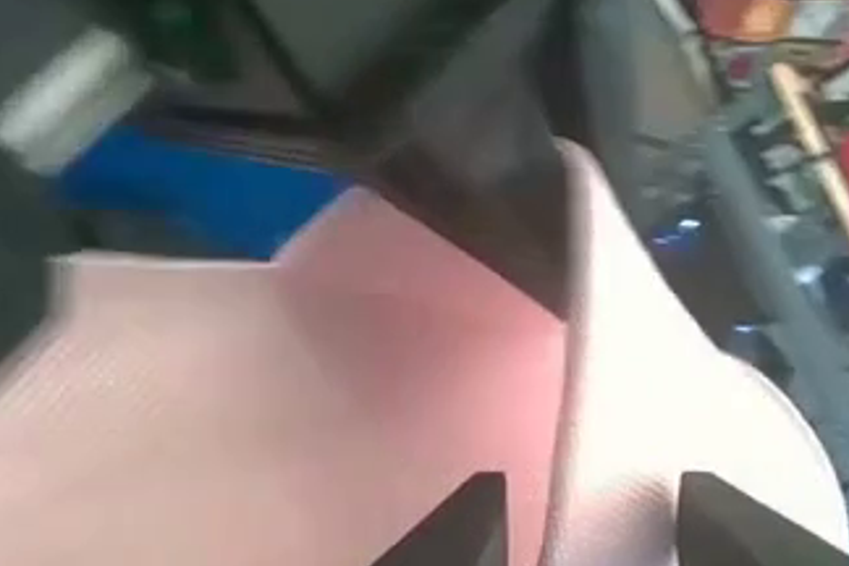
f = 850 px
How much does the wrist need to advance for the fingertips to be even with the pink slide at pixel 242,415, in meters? 0.069 m
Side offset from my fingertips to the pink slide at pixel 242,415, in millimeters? 64 mm left
